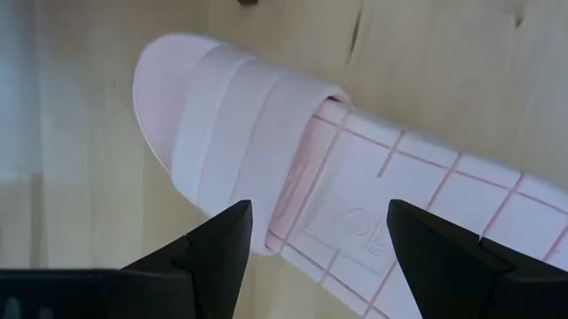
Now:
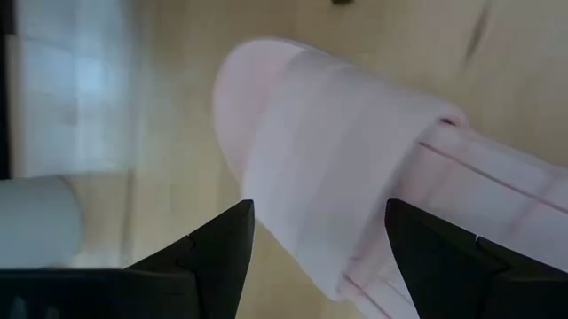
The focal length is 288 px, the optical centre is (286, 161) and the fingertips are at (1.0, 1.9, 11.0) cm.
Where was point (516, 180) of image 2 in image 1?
[383, 141]
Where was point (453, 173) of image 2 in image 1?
[339, 137]
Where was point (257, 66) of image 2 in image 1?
[174, 61]
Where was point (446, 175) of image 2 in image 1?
[335, 139]
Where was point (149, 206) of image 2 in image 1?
[64, 211]
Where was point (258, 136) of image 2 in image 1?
[183, 124]
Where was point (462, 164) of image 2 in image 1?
[345, 130]
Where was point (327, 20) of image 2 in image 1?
[235, 19]
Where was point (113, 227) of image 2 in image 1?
[18, 241]
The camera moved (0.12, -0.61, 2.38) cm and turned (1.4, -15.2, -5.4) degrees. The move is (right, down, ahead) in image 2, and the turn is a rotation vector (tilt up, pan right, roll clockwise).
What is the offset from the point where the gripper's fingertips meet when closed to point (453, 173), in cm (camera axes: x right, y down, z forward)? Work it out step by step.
Match in image 1: (339, 137)
Lens distortion: small, but the point shifts too little to triangulate reliably
Estimated depth ~ 10.7 cm
Right of the camera = (x - centre x) * depth / focal length = (453 - 286) * 10.7 / 288 = 6.2 cm
Down from the camera = (y - centre y) * depth / focal length = (173 - 161) * 10.7 / 288 = 0.4 cm
From the fingertips = (right, down, depth) - fingertips = (6.2, 0.4, 10.7) - (1.0, 1.9, 11.0) = (5.2, -1.5, -0.3) cm
Is that point where the fingertips would close? no
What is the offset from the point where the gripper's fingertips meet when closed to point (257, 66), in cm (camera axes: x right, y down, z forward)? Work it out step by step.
Match in image 1: (174, 61)
Lens distortion: small
Without the rotation = (174, 61) rotated by (-1.4, 15.2, 5.4) degrees = (265, 69)
Disparity in x = 265 - 257 = 8 px, too small to triangulate
Estimated depth ~ 16.5 cm
Right of the camera = (x - centre x) * depth / focal length = (257 - 286) * 16.5 / 288 = -1.7 cm
Down from the camera = (y - centre y) * depth / focal length = (66 - 161) * 16.5 / 288 = -5.4 cm
From the fingertips = (right, down, depth) - fingertips = (-1.7, -5.4, 16.5) - (1.0, 1.9, 11.0) = (-2.7, -7.3, 5.5) cm
Is that point where the fingertips would close? no
